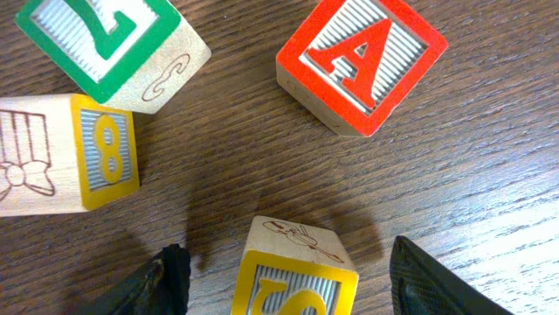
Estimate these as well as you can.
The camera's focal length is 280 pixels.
Query: Am I, at my fingertips, closer than 3cm to the cube seen at [68, 164]? Write 1 for yes and 0 for no.
Result: 0
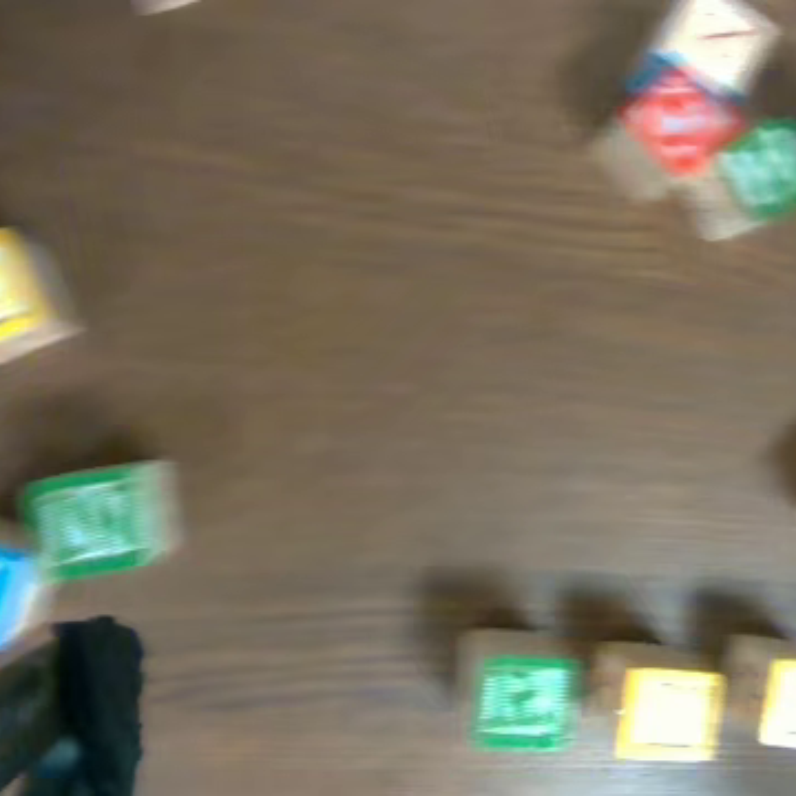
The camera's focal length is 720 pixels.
Query: Am I, at my fingertips, closer than 30cm to the green cube seen at [102, 511]? Write 1 for yes and 0 for no.
Result: 1
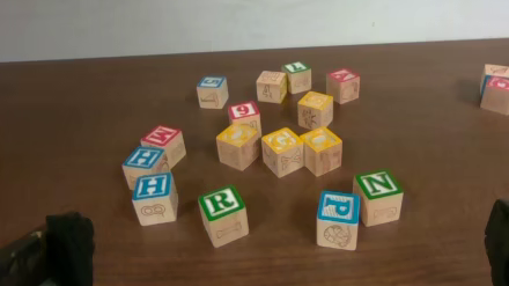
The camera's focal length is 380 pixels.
Query: Am I, at my fingertips, closer than 45cm to the green-faced cube seen at [378, 190]? Write 1 for yes and 0 for no.
Result: 1
